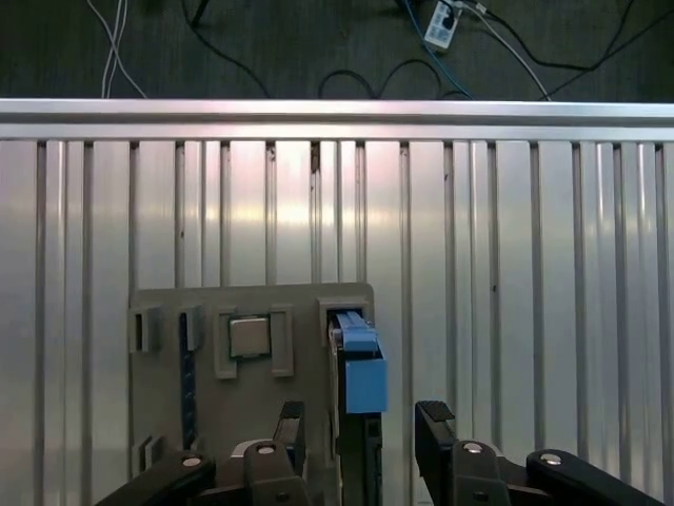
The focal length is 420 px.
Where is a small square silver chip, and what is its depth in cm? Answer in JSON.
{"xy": [248, 337], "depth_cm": 34.6}
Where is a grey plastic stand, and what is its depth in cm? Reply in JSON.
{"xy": [304, 302], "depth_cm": 35.7}
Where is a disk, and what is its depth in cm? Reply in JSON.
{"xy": [358, 365], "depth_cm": 20.7}
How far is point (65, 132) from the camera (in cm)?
36.2
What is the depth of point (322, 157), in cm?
37.1
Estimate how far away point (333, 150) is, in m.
0.372
